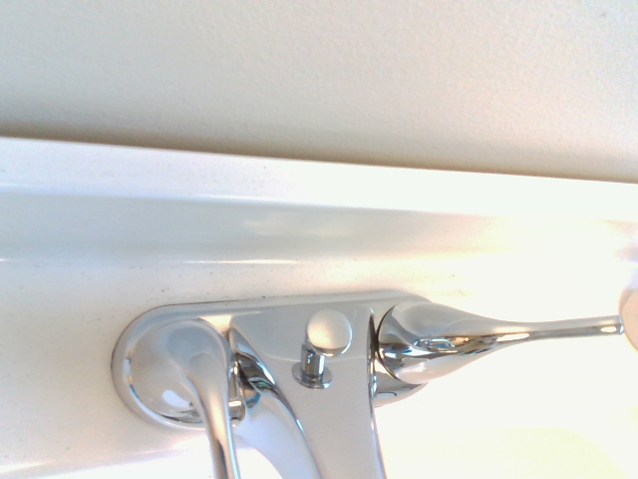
> How far does point (10, 294) lie from the point of view of this shot? I need it in metres. Answer in JSON.
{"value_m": 0.233}
> Please tell me the depth of point (34, 384) as seen from the camera. I need it in metres. Answer in JSON.
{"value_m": 0.232}
> Looking at this photo, what's the depth of point (156, 272)? I need it in metres. Answer in JSON.
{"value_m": 0.255}
> Along the viewing direction, how far away is point (69, 367)? I need it in metres. Answer in JSON.
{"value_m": 0.238}
> Tell me how far into the scene point (57, 312) sits, measured from the camera. I need it in metres. Answer in JSON.
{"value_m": 0.239}
> Give me the range from the camera to point (159, 326). I need it in metres. Answer in JSON.
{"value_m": 0.245}
> Quick one: depth of point (348, 359)? I need it in metres. Answer in JSON.
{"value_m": 0.256}
> How far is point (69, 367) from point (10, 294)? I need it in metres. Answer in JSON.
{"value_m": 0.036}
